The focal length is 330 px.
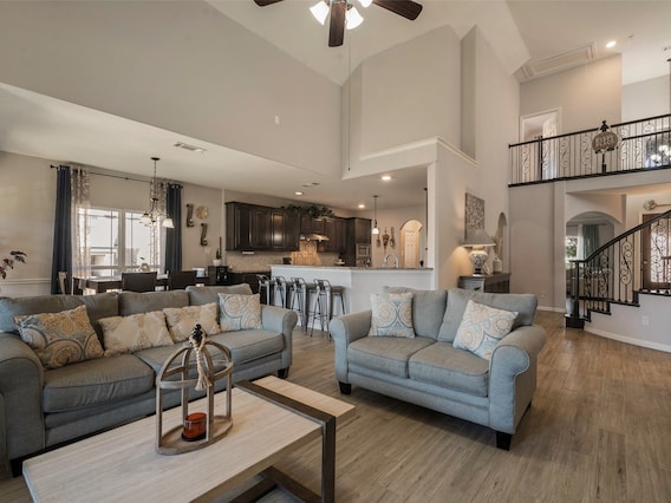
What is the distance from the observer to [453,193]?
5.25 m

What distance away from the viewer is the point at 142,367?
2447mm

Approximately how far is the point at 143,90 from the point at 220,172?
2259 millimetres

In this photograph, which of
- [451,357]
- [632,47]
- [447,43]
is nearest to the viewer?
[451,357]

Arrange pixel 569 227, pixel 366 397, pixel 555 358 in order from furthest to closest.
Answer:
pixel 569 227, pixel 555 358, pixel 366 397

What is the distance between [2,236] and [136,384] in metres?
4.45

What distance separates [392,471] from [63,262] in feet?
19.3

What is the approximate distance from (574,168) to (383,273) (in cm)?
620

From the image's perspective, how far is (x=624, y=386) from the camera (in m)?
3.25

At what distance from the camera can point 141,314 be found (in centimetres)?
294

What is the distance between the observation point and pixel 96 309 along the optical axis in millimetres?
2857

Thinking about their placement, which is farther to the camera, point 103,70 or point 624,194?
point 624,194

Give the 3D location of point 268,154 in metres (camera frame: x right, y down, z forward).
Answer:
(-1.04, -1.53, 5.13)

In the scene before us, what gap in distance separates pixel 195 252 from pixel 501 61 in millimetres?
7900

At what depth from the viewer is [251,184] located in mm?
7052

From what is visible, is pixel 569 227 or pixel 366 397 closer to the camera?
pixel 366 397

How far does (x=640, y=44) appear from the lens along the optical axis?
22.9ft

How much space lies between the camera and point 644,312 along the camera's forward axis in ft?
15.2

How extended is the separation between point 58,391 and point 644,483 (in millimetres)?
3586

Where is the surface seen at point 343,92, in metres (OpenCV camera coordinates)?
(0.16, -3.16, 6.48)

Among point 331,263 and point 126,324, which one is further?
point 331,263

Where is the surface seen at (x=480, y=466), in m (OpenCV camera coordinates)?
(0.92, 1.37, 2.05)

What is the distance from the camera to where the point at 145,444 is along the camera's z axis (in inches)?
59.2
